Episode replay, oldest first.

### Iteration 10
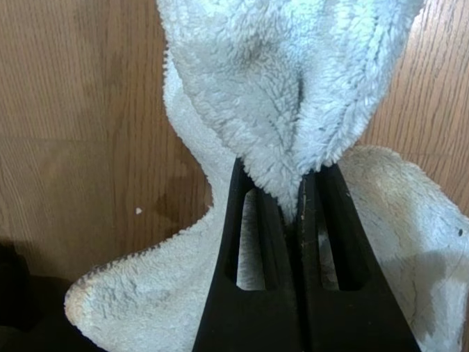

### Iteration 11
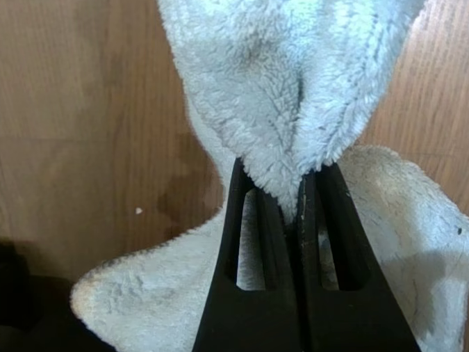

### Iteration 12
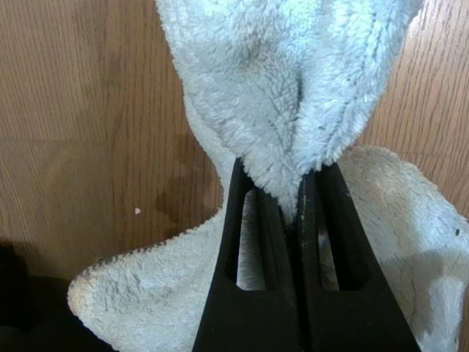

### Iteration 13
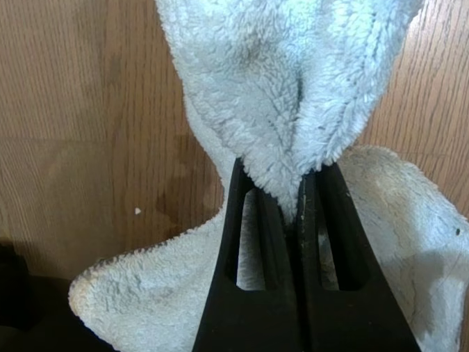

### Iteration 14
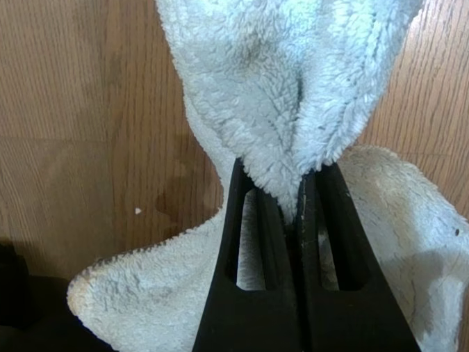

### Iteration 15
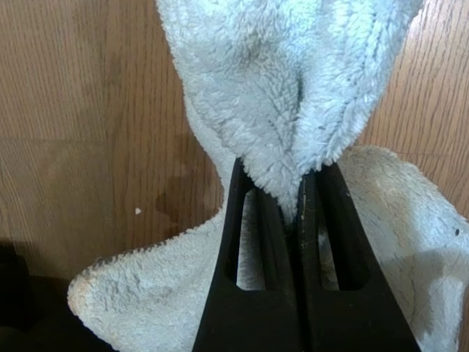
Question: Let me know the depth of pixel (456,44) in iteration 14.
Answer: 42.6 centimetres.

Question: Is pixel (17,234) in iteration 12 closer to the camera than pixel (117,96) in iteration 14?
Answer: Nope.

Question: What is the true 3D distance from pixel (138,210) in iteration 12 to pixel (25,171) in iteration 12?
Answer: 13.6 centimetres.

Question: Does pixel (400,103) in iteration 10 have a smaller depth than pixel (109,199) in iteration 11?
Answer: Yep.

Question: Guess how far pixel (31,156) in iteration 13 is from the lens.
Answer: 51.5 centimetres.

